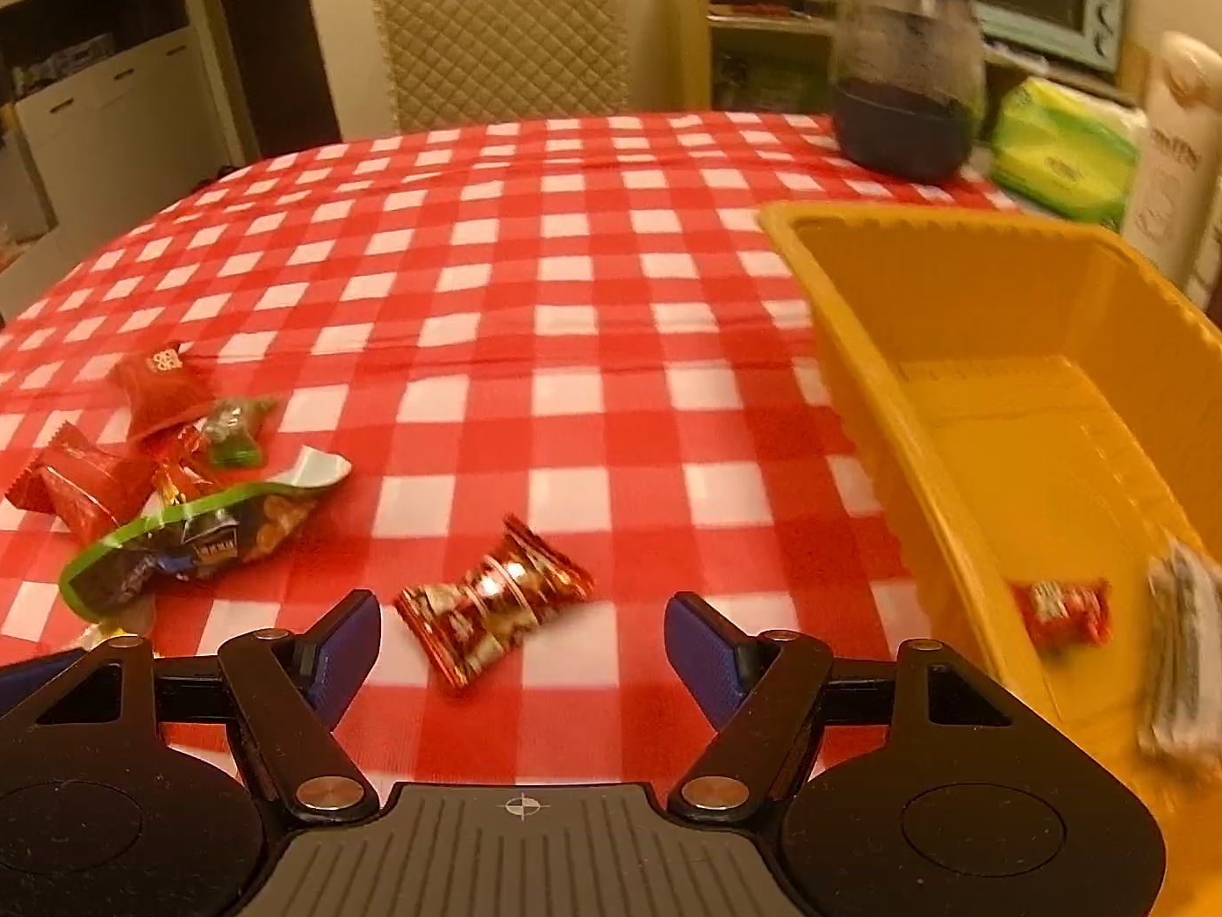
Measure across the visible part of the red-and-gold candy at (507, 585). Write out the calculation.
Physical span ~ 4.9 cm
Opposite edges: (424, 649), (555, 549)
Apparent span = sqrt((555 - 424)**2 + (649 - 549)**2) = 165 px
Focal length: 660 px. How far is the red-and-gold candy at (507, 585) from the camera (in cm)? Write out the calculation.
Depth = focal length * physical span / apparent span = 660 * 4.9 / 165 = 19.6 cm
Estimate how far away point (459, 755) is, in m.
0.164
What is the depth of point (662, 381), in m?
0.264
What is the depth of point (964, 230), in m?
0.222
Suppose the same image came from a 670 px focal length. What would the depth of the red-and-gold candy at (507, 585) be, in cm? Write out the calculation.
Depth = focal length * physical span / apparent span = 670 * 4.9 / 165 = 19.9 cm
